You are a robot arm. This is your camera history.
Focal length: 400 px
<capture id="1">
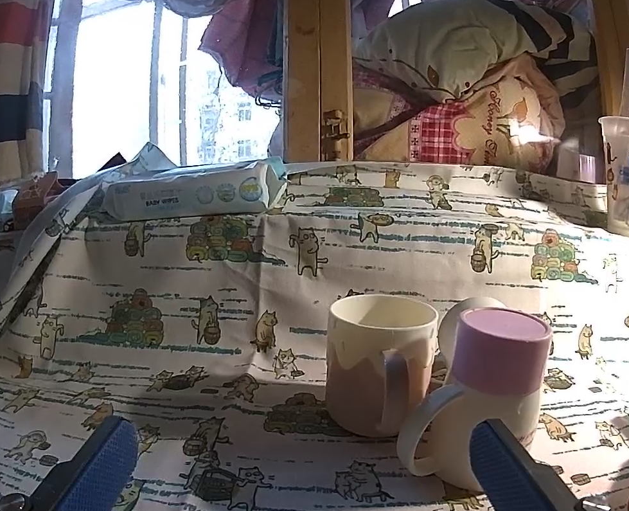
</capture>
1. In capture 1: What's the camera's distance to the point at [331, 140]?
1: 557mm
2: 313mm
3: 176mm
1
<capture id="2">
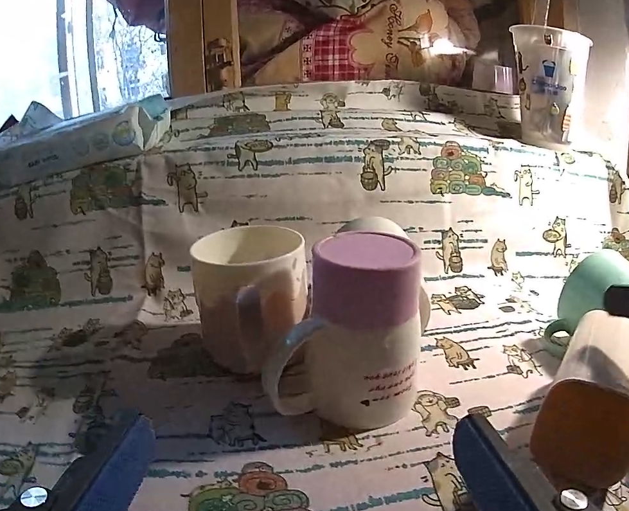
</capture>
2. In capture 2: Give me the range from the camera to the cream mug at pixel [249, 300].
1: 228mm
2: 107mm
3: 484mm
1
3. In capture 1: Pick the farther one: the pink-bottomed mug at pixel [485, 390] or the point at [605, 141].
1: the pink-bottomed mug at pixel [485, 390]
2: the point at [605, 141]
2
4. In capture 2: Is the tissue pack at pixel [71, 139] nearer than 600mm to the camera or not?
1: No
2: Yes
2
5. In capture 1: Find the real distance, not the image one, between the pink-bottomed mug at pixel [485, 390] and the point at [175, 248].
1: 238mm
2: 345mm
2
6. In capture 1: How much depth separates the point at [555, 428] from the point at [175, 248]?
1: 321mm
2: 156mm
2
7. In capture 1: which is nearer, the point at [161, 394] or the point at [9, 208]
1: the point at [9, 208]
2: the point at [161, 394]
2
